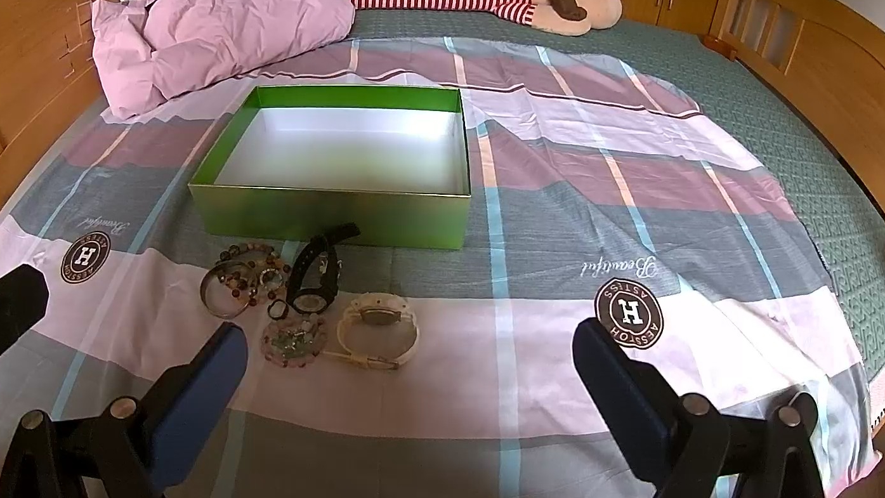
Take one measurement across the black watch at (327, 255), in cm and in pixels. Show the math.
True size ~ 9.5 cm
Endpoints: (296, 311), (346, 223)
Apparent size = sqrt((346 - 296)**2 + (311 - 223)**2) = 101 px
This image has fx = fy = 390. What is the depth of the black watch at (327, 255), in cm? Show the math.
Depth = focal length * true size / apparent size = 390 * 9.5 / 101 = 36.7 cm
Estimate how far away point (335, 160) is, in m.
0.48
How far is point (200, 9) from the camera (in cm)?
60.0
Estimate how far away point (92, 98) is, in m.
0.57
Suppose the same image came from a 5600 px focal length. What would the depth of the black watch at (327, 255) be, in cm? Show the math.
Depth = focal length * true size / apparent size = 5600 * 9.5 / 101 = 526.7 cm
